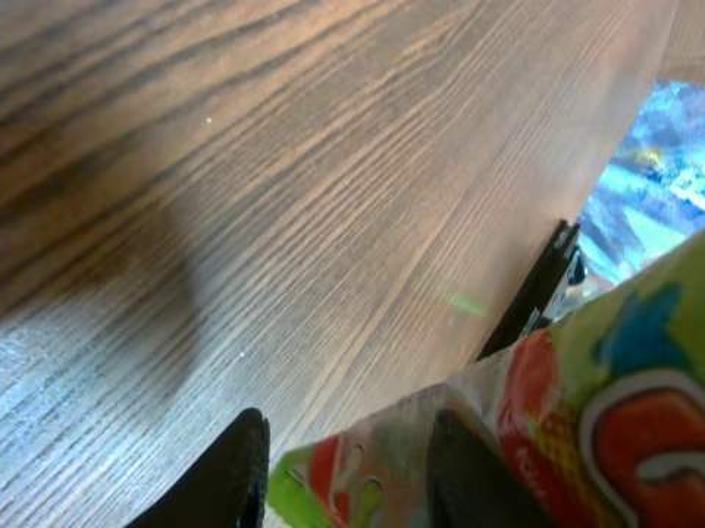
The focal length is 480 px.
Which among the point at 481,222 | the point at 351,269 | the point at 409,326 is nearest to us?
the point at 351,269

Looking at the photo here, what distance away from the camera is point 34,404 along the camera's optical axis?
96 millimetres

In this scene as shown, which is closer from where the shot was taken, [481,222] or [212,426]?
[212,426]

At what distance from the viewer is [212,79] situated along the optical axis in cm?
10.4

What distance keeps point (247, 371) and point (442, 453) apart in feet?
0.287

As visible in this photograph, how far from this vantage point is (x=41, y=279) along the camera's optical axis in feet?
0.292

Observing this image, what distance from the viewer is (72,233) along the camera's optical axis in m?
0.091

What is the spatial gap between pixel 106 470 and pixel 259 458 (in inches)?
2.22

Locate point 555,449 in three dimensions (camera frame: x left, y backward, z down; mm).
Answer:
(-30, -71, 28)

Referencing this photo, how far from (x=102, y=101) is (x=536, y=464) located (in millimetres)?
97

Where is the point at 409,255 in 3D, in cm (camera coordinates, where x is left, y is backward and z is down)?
(-2.6, -22.3, -0.4)

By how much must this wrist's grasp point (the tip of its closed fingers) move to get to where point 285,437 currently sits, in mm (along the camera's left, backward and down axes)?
(23, -92, 35)

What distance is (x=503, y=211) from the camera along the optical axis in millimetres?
318

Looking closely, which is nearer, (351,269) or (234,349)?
(234,349)

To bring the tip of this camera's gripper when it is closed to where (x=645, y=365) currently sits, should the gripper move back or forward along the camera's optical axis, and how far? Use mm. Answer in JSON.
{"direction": "back", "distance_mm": 35}

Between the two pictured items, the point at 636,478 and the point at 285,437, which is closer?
the point at 636,478

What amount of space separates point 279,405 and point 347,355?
0.135ft

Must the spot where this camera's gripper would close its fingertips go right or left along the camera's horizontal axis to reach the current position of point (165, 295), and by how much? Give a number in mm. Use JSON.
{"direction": "left", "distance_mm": 42}

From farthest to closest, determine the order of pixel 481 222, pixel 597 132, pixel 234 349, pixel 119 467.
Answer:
pixel 597 132 > pixel 481 222 > pixel 234 349 > pixel 119 467

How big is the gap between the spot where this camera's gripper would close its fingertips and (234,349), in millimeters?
58

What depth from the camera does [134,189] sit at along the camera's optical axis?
9.8 centimetres

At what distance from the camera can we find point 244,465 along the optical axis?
0.074 meters

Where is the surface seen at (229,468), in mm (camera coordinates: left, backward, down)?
(18, -69, 30)

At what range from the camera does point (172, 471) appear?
0.456ft

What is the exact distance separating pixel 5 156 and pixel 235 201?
53 mm

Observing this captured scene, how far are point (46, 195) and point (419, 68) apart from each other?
132 millimetres

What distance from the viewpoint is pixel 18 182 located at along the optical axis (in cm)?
8.0
